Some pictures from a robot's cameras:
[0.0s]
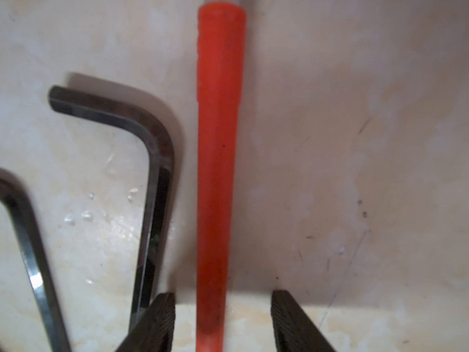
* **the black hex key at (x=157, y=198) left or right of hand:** left
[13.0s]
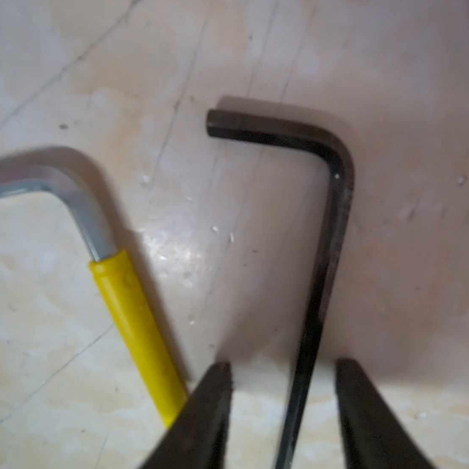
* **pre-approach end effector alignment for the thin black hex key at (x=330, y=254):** right 14 mm / up 45 mm
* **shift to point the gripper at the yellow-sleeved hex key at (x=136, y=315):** left 42 mm / up 29 mm
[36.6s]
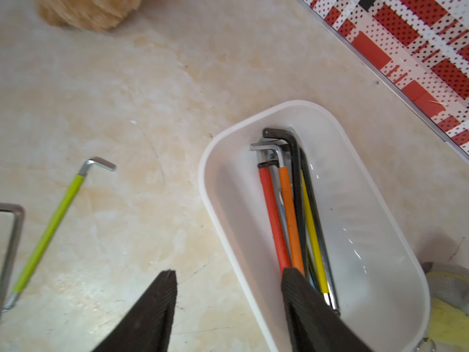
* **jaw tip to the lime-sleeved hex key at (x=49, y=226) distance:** 226 mm
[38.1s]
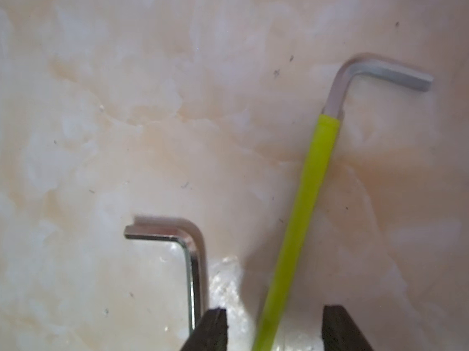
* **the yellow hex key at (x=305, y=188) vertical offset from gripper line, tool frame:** up 38 mm
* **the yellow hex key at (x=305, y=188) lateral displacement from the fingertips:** right 12 mm
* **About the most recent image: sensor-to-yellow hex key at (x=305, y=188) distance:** 101 mm
